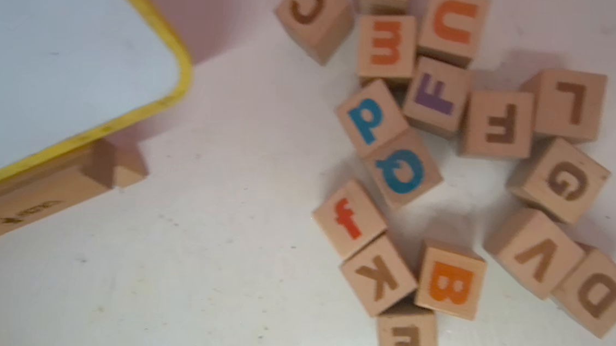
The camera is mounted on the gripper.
What width must the gripper clear to close on the light-wood letter block located at (375, 270)? Tell me briefly. -> About 3.0 cm across.
What distance is there between the wooden stand located at (69, 179) and the light-wood letter block located at (375, 270)? Tell me briefly. -> Around 15.9 cm, point to point.
What distance is the wooden stand located at (69, 179) from the camera at? Tell me briefly. -> 18.2 cm or so.
